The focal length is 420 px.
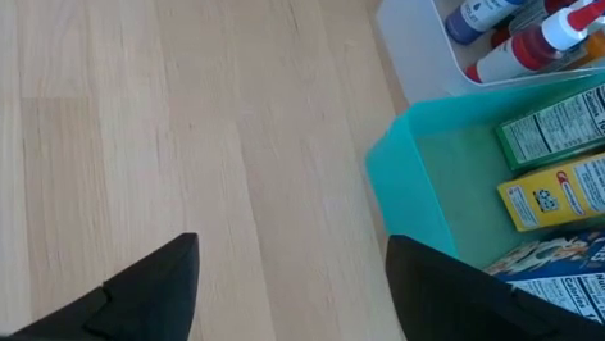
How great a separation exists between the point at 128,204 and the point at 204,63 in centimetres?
12.0

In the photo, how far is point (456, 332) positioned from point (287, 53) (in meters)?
0.292

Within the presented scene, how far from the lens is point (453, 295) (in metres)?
0.079

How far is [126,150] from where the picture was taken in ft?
0.869

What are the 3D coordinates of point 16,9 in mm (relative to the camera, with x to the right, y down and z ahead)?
(-194, -109, 264)

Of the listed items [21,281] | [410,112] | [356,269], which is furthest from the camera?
[356,269]

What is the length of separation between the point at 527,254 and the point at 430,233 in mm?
107

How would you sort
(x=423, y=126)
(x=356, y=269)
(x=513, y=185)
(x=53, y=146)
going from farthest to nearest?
(x=513, y=185) → (x=423, y=126) → (x=356, y=269) → (x=53, y=146)

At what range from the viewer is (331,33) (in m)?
0.364

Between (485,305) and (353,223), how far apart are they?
245 mm

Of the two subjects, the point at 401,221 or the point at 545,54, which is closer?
the point at 401,221

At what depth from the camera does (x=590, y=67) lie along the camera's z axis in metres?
0.375

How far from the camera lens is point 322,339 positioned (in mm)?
279

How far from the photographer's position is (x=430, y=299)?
0.087m

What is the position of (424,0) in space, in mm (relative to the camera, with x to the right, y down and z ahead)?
(91, -128, 328)

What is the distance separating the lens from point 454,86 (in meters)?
0.321

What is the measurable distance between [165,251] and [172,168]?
19.4 centimetres

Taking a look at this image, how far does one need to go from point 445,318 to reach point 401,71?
31.6cm

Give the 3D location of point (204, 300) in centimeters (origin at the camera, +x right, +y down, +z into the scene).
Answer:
(-6.2, 8.2, 25.6)

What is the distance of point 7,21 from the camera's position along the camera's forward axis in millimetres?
259

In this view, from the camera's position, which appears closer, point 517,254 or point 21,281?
point 21,281

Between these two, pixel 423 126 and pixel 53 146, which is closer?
pixel 53 146

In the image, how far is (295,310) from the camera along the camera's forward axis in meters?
0.277
